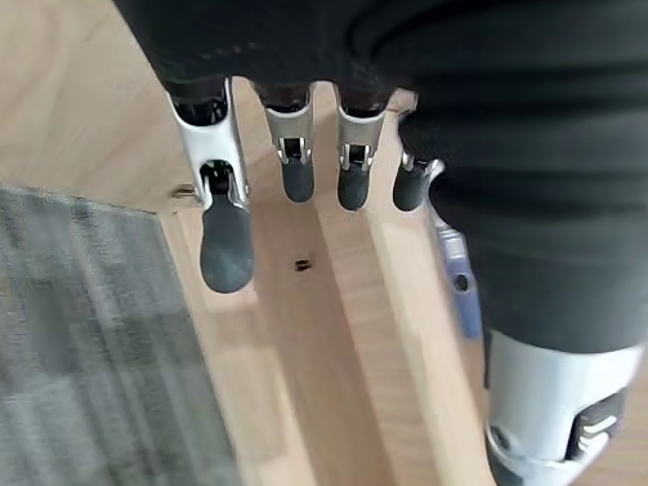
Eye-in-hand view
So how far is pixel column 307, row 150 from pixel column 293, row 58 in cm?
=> 10.4 cm.
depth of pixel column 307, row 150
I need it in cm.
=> 17.8 cm.
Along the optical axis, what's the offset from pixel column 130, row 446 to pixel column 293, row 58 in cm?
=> -50.7 cm.
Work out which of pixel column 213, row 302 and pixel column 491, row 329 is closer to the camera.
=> Pixel column 491, row 329.
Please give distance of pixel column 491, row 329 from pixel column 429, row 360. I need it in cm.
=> 37.4 cm.
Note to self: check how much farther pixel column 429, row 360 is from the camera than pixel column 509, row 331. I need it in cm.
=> 35.2 cm.
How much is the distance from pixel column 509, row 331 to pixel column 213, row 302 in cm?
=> 64.8 cm.
